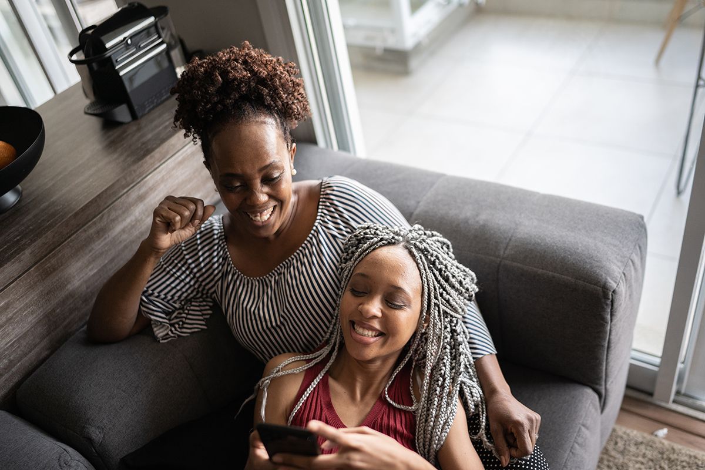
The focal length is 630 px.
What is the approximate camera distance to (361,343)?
1161mm

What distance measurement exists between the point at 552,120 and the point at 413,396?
1386 millimetres

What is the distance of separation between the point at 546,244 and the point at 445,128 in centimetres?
121

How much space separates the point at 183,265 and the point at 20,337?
0.37 metres

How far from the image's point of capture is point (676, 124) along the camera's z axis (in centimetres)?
189

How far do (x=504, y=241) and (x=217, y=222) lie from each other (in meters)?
0.67

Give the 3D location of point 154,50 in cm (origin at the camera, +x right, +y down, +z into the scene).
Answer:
(-53, -49, 168)

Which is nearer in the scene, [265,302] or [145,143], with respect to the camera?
[265,302]

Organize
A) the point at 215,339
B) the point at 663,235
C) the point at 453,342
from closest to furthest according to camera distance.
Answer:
the point at 453,342 → the point at 215,339 → the point at 663,235

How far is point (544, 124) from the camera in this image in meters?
2.27

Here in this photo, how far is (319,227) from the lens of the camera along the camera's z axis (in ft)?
4.56

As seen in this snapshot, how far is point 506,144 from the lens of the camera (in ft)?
7.67

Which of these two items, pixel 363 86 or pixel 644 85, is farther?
pixel 363 86

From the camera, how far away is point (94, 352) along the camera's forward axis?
54.5 inches

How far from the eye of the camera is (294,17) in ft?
5.73

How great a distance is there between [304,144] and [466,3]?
834 mm

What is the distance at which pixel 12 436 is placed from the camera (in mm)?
1231

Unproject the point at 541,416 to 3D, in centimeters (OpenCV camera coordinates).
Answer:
(42, 40, 138)

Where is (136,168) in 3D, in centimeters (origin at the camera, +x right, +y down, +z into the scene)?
(-53, -16, 155)

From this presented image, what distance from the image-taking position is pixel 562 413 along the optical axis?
1.37 meters

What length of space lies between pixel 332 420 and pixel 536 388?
516mm

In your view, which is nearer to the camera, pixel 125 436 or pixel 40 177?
pixel 125 436

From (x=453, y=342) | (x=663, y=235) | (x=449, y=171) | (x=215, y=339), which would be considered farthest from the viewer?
(x=449, y=171)
